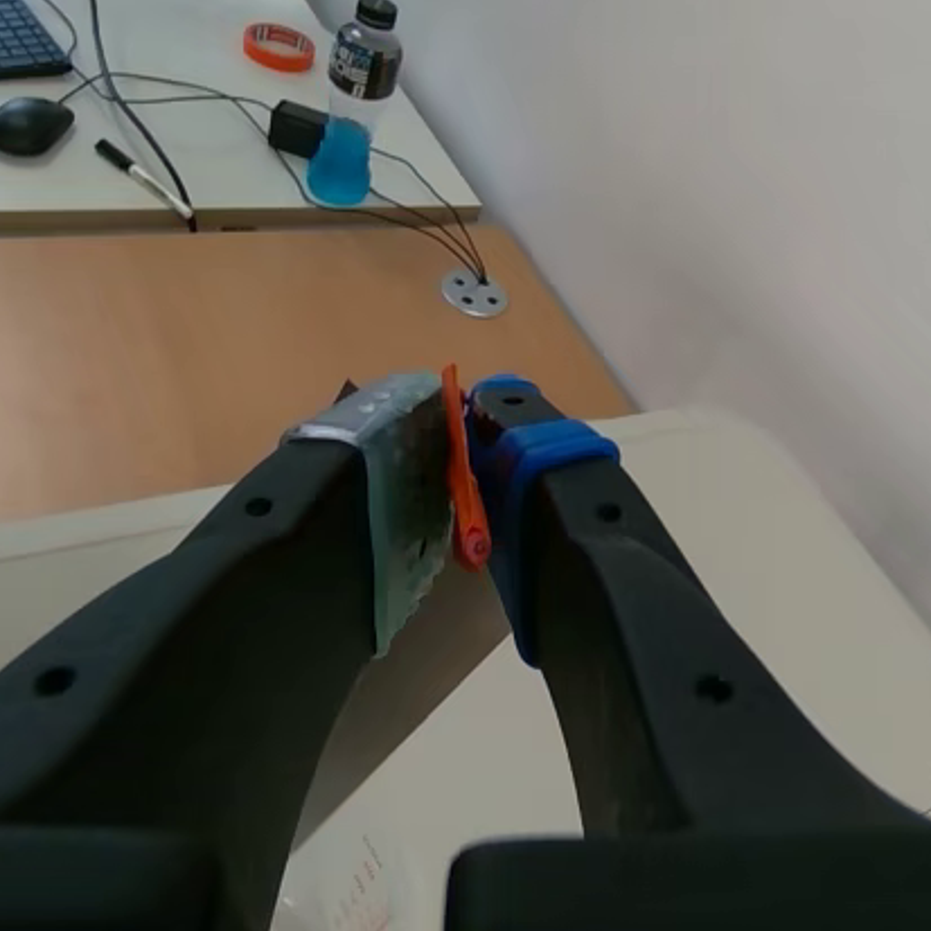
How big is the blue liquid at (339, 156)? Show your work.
Actual size: about 9.2 cm
Opposite edges: (339, 118), (339, 204)
Size in pixels = 204 - 118 = 86 px
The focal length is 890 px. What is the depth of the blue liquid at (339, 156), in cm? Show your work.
Distance from the camera = focal length * actual size / size in pixels = 890 * 9.2 / 86 = 95.2 cm
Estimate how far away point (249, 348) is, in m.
0.80
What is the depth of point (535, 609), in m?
0.10
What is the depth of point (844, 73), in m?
0.67
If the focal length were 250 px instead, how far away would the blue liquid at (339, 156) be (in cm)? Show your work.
Distance from the camera = focal length * actual size / size in pixels = 250 * 9.2 / 86 = 26.7 cm
